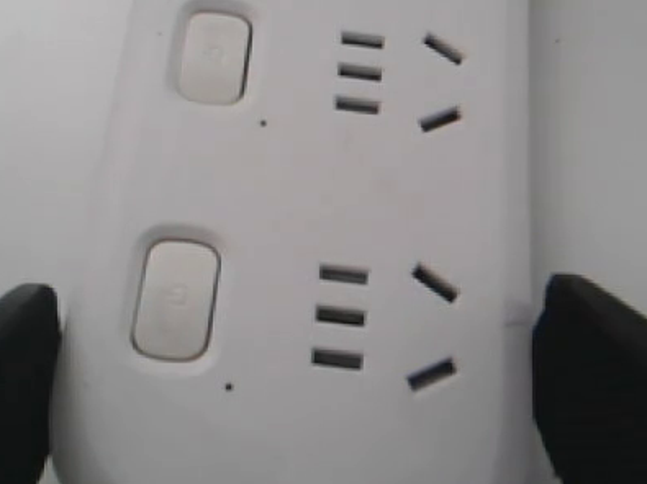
Input: Fingertips to the power strip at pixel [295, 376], what's the distance (millimetres)? Just the number.
Output: 12
